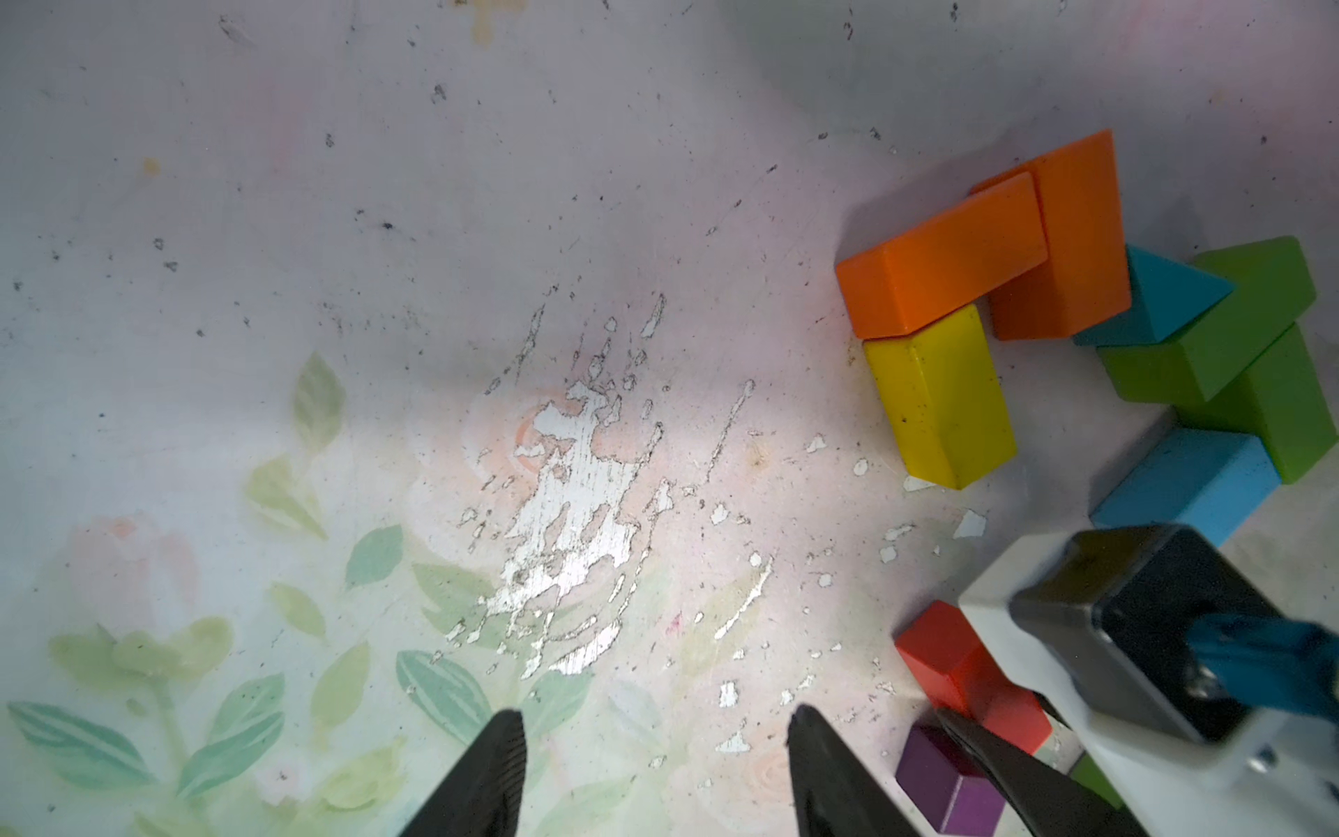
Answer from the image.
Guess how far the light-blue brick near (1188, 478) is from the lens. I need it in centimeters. roughly 20.1 centimeters
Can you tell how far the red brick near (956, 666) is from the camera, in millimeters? roughly 189 millimeters
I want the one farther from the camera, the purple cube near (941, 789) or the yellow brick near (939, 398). the purple cube
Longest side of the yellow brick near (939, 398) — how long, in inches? roughly 2.3 inches
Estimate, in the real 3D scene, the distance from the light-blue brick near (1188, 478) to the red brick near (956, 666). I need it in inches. roughly 5.1 inches
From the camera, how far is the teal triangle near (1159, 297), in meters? roughly 0.174 meters
